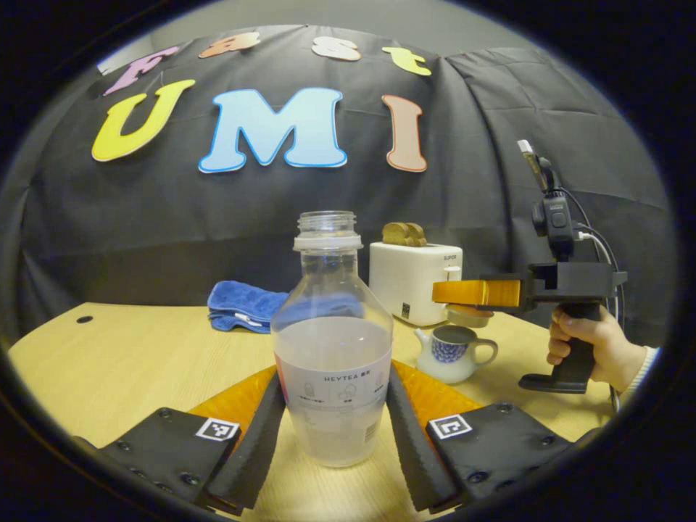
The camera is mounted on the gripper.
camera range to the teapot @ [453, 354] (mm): 226
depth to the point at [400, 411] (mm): 81
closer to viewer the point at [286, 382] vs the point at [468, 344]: point at [286, 382]
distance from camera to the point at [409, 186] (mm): 523
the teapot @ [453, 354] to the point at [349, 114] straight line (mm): 606
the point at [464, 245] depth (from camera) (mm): 509
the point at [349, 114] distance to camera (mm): 479
